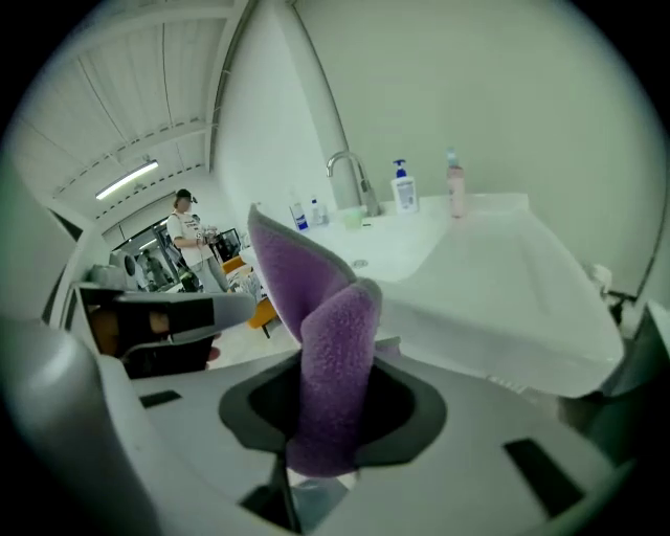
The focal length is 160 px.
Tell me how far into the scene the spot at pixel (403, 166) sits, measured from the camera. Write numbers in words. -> forty-one centimetres
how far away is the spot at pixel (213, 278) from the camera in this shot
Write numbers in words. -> one hundred fifty-three centimetres
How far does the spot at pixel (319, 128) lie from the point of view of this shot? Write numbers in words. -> sixty-three centimetres
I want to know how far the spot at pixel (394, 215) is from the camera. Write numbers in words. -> forty-nine centimetres
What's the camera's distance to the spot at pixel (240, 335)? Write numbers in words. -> one hundred thirty-seven centimetres
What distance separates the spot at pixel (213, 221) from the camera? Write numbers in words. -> three hundred eleven centimetres
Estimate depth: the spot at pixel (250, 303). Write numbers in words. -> twelve centimetres
